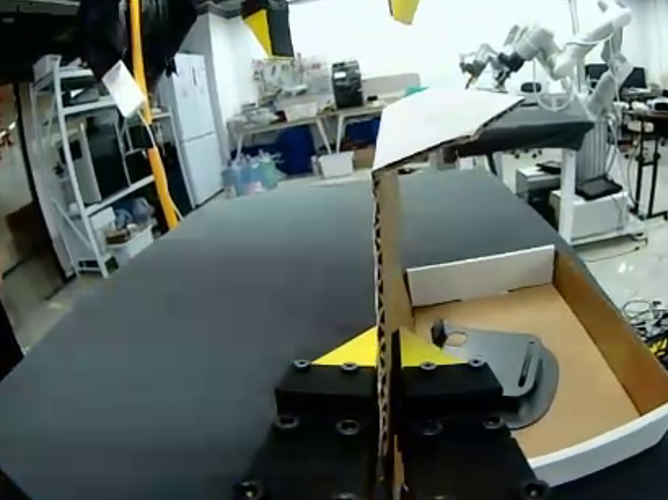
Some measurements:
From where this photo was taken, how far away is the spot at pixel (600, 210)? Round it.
about 138 cm

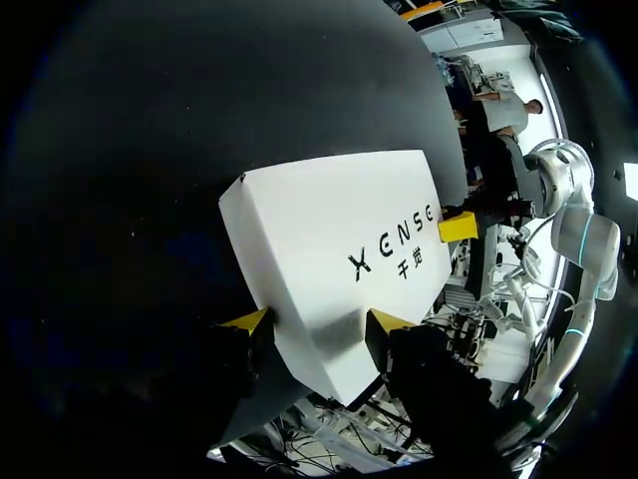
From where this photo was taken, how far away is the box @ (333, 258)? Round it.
about 10 cm

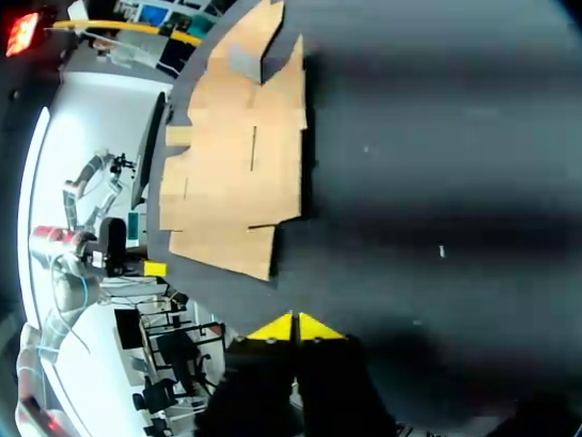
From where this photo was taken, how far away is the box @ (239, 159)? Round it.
about 21 cm

